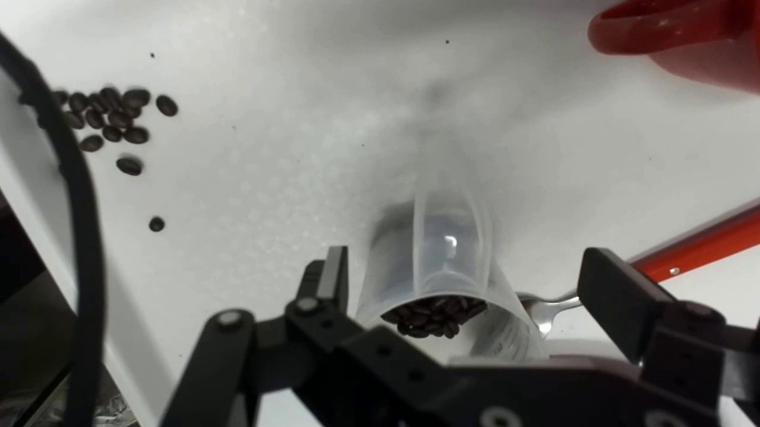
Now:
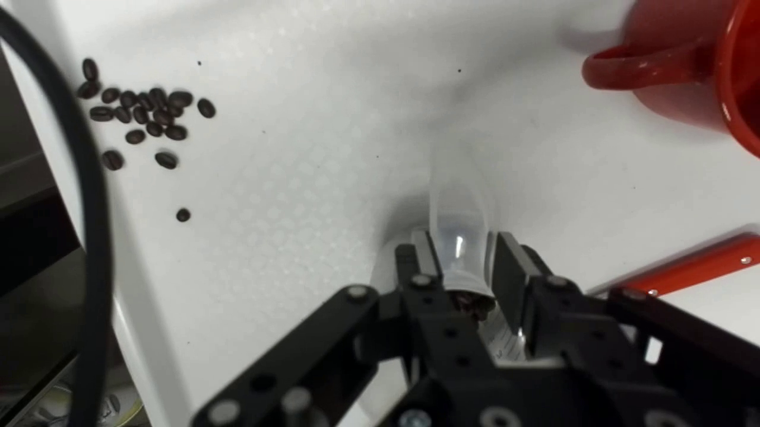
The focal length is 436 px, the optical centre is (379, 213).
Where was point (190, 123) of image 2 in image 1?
[151, 123]
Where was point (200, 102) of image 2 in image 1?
[159, 99]
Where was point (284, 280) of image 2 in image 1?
[274, 285]
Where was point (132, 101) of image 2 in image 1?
[83, 104]
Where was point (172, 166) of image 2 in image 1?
[136, 172]
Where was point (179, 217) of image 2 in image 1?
[153, 227]
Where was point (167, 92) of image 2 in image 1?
[121, 92]
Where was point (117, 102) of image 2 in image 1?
[66, 106]
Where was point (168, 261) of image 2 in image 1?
[147, 273]
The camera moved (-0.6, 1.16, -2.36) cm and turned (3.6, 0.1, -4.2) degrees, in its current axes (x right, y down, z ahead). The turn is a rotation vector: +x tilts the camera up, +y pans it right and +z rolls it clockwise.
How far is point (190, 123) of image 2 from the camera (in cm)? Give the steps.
In image 1: (151, 123)
Lens distortion: small
Corrected for the turn = (151, 123) rotated by (-3.6, -0.1, 4.2) degrees = (159, 135)
Shift in x = 159 − 190 = -31 px
Pixels from centre = 159 − 379 = -220 px
Depth = (focal length × move right − pixels from centre × move ahead) / shift = (436 × (-0.6) − (-220) × (-2.36)) / (-31) = (-261.6 − 519.2) / (-31) = -780.8 / (-31) = 25.2 cm
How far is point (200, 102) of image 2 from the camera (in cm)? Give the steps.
In image 1: (159, 99)
Lens distortion: small
Corrected for the turn = (159, 99) rotated by (-3.6, -0.1, 4.2) degrees = (169, 112)
Shift in x = 169 − 200 = -31 px
Pixels from centre = 169 − 379 = -210 px
Depth = (focal length × move right − pixels from centre × move ahead) / shift = (436 × (-0.6) − (-210) × (-2.36)) / (-31) = (-261.6 − 495.6) / (-31) = -757.2 / (-31) = 24.4 cm
